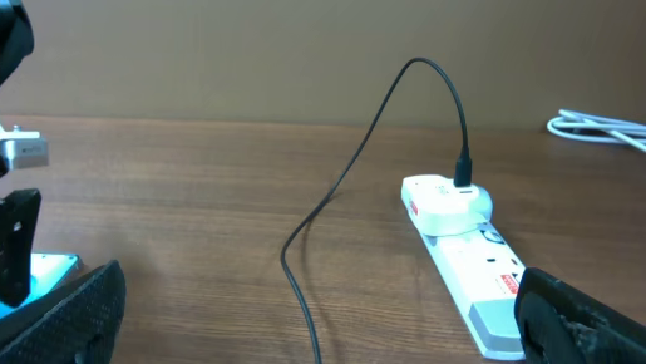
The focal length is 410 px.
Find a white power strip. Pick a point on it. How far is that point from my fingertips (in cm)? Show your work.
Where the fingertips would meet: at (320, 286), depth ≈ 9.5 cm
White power strip: at (479, 265), depth ≈ 32.7 cm
Ahead = object depth − fingertip depth = 32.7 − 9.5 = 23.2 cm
Right of the fingertips ≈ 12.8 cm
Down from the fingertips ≈ 6.9 cm
Straight-line distance = √(ahead² + right² + down²) = √(23.2² + 12.8² + 6.9²) = 27.4 cm
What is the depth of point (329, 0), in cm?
57.3
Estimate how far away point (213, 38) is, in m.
0.604
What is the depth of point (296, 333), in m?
0.297
